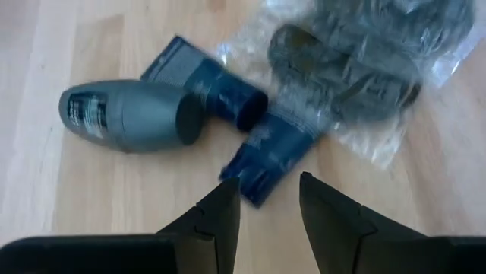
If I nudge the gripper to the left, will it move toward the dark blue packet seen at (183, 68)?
yes
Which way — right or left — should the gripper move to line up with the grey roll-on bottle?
left
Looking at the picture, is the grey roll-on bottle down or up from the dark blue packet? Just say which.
down
